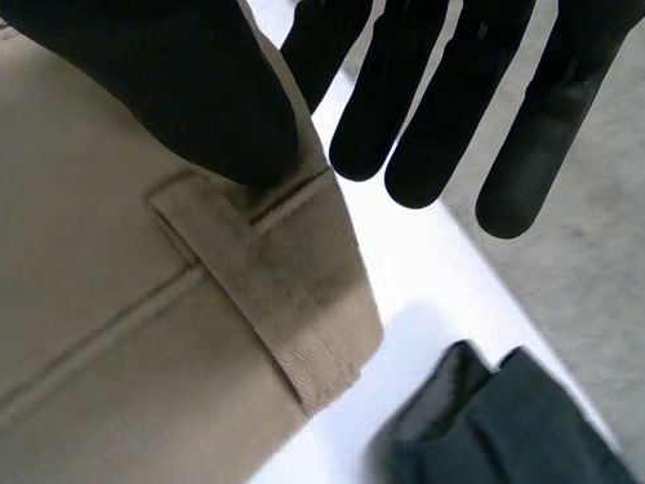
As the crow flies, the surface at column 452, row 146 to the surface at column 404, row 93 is 0.02 meters.
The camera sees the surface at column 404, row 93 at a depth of 0.13 meters.
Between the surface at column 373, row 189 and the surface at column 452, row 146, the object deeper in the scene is the surface at column 373, row 189.
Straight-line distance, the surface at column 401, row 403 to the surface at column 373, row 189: 0.23 meters.
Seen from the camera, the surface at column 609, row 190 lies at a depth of 0.55 meters.
